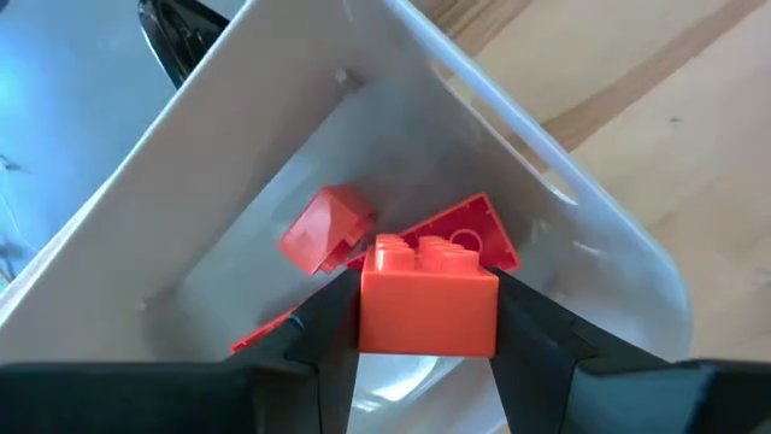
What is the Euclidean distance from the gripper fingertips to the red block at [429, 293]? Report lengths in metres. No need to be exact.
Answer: 0.02 m
